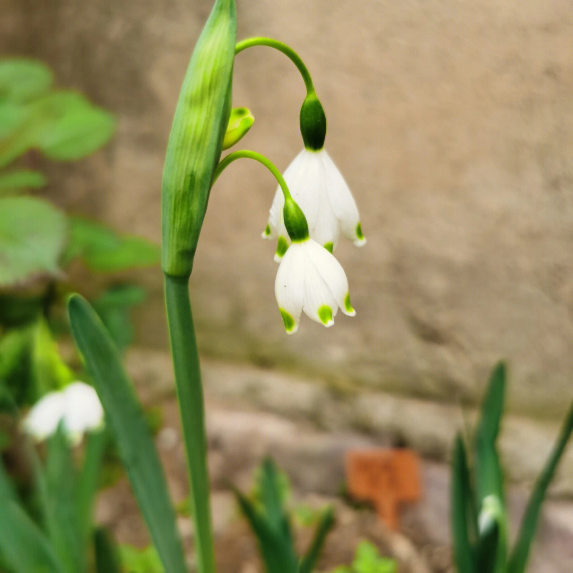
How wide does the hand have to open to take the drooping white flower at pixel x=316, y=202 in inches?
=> 0.8 inches
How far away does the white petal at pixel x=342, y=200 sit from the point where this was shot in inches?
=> 6.5 inches
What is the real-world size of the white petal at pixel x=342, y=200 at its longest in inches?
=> 0.8 inches
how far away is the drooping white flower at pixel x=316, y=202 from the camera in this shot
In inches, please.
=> 6.4 inches
